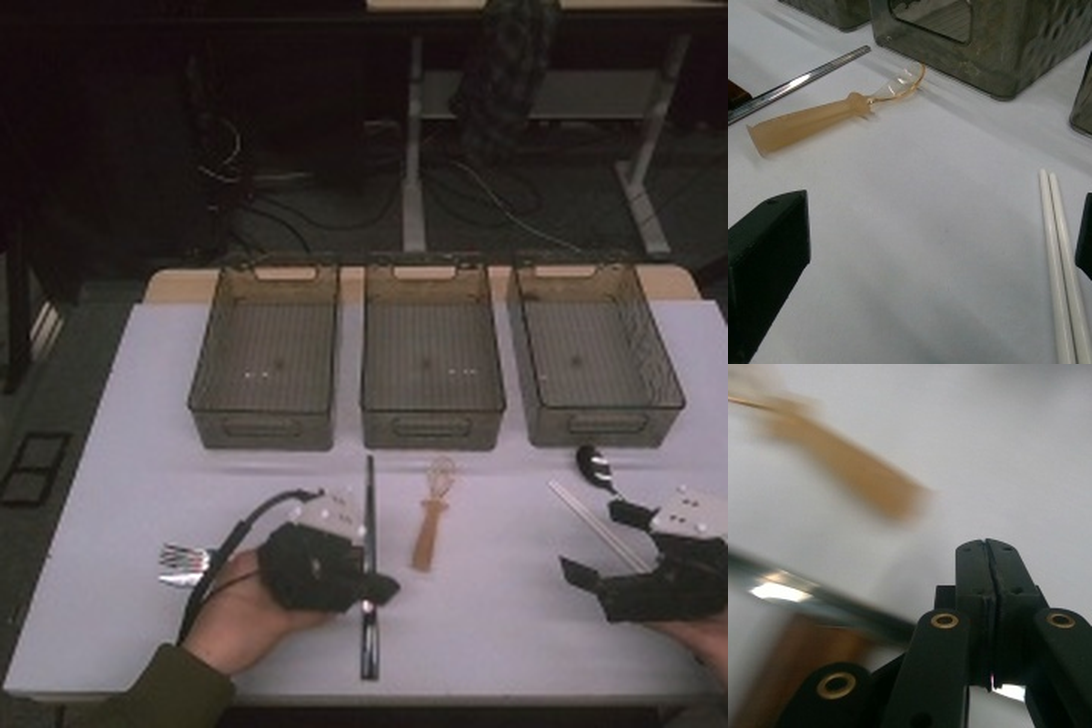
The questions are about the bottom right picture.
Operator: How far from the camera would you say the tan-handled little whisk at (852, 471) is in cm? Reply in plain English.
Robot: Around 14.3 centimetres.
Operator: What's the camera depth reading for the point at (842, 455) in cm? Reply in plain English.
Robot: Close to 14.5 centimetres.
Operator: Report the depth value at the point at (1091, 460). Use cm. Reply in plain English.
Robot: Roughly 18.0 centimetres.
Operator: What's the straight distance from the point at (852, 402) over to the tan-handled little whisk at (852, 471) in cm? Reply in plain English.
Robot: I'd say 4.7 centimetres.
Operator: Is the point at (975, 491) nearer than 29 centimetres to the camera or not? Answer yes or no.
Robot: yes
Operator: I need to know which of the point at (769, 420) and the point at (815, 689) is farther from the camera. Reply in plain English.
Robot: The point at (769, 420) is more distant.
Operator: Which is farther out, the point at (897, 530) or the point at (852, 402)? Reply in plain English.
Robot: The point at (852, 402).
